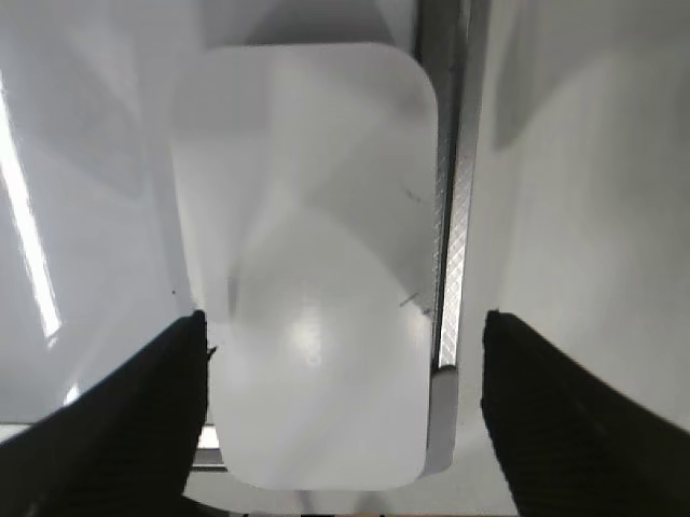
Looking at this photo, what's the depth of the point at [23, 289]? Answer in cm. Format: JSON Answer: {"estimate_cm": 19.6}
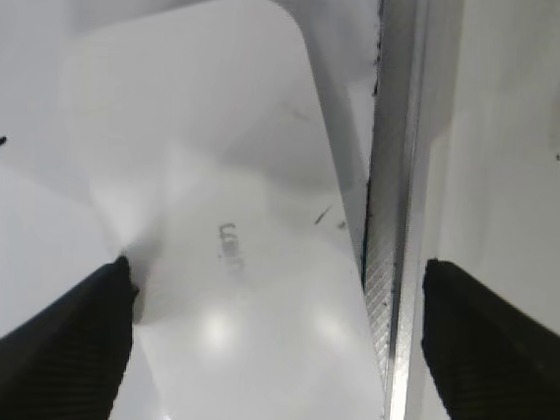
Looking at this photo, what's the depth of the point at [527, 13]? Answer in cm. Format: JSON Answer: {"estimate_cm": 15.8}
